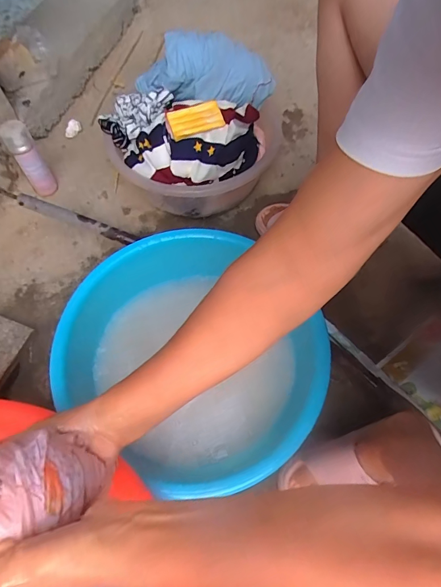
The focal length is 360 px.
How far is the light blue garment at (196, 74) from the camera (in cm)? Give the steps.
Edges: (140, 75), (274, 89)
Actual span ≈ 26.3 cm
Span in pixels = √((274 - 140)² + (89 - 75)²) = 135 px
Distance from the camera = focal length · actual span / span in pixels = 360 · 26.3 / 135 = 70.1 cm
